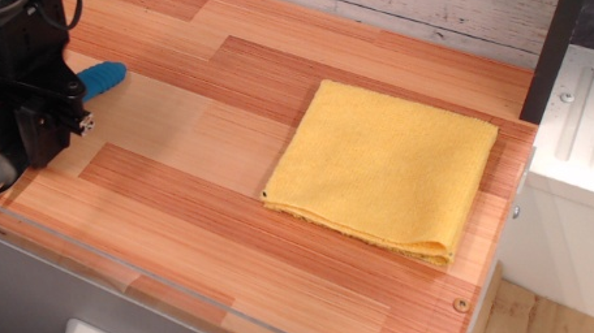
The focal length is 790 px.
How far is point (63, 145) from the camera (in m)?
0.462
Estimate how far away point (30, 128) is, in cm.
42.6
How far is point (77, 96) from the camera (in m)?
0.404
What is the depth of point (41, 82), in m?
0.411
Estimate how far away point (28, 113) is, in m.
0.419
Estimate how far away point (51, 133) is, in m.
0.448
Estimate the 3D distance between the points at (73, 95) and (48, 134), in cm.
3.9
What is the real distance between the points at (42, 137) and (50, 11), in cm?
6.8
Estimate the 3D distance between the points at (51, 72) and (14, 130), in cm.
7.7
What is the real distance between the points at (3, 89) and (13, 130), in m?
0.048
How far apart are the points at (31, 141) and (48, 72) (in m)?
0.043
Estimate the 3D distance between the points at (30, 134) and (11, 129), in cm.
4.9
